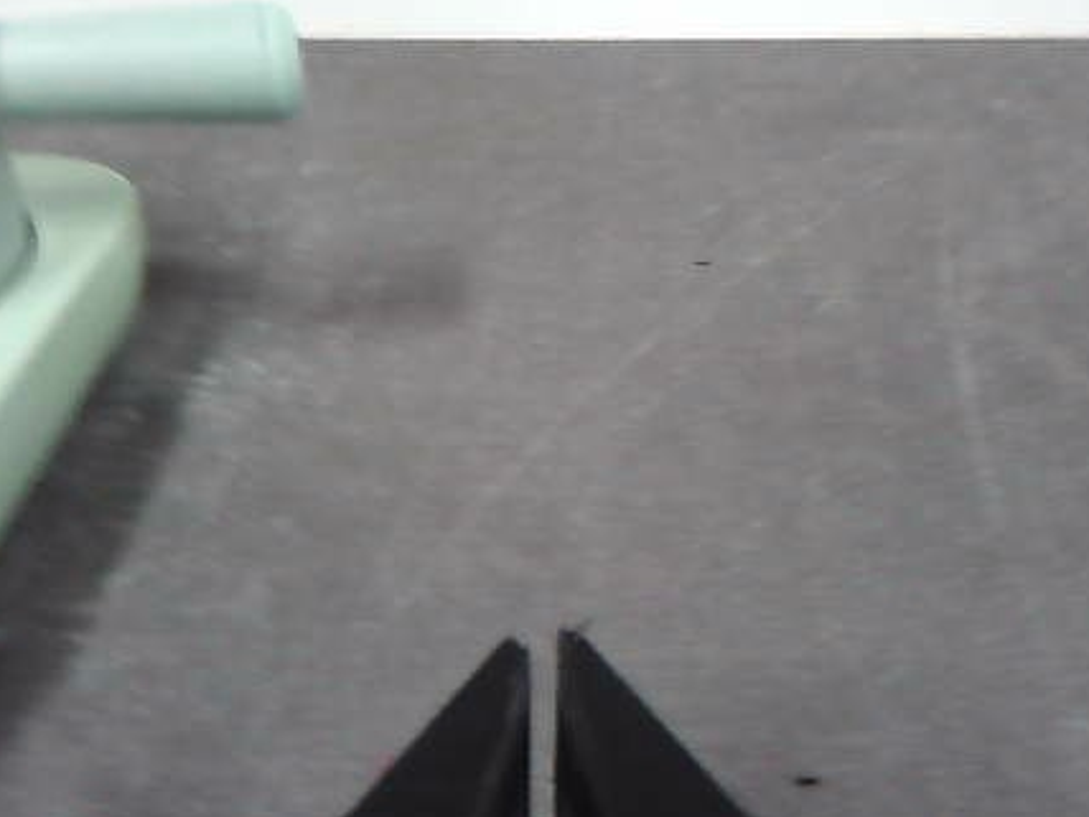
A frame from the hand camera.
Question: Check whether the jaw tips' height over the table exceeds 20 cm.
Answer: No

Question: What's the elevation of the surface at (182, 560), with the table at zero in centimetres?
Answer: Its height is 0.0 cm.

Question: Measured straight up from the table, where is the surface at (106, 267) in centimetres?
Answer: Its height is 5.1 cm.

